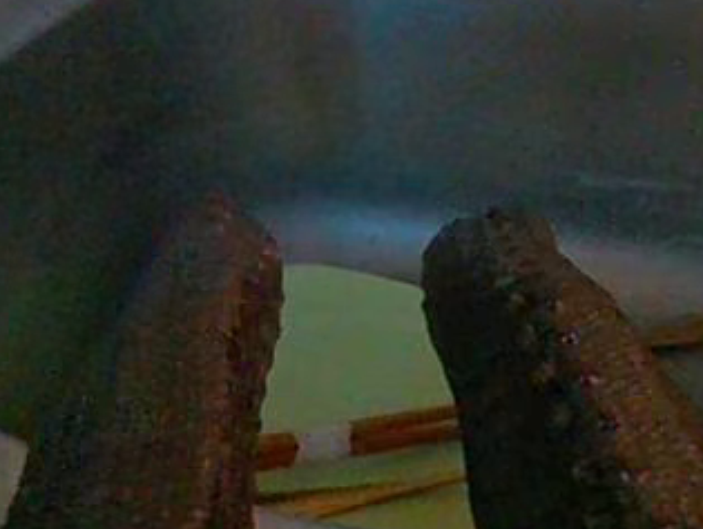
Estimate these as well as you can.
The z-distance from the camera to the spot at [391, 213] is 485 mm.
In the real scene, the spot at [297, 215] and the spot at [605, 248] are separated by 164 mm, point to point.
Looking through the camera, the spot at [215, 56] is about 414 mm away.
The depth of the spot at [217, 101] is 424 mm.
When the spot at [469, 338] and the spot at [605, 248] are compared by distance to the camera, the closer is the spot at [469, 338].
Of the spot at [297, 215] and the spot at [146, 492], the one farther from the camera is the spot at [297, 215].
